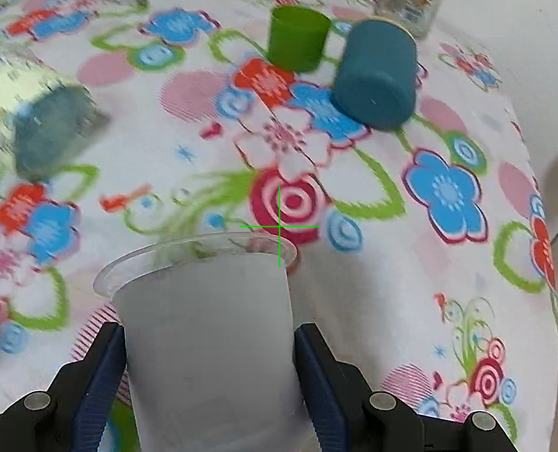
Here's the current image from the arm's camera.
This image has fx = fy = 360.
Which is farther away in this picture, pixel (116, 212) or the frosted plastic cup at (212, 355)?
Pixel (116, 212)
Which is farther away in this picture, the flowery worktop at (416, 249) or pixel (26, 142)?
The flowery worktop at (416, 249)
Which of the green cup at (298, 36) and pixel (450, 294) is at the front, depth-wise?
Pixel (450, 294)
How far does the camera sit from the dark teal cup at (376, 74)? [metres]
0.231m
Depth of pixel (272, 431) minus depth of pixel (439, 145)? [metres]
-0.190m
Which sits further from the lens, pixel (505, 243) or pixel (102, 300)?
Pixel (505, 243)
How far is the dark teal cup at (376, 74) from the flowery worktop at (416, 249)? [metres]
0.121m
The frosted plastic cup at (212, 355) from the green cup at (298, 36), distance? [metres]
0.254m
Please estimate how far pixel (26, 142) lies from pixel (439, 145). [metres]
0.296m
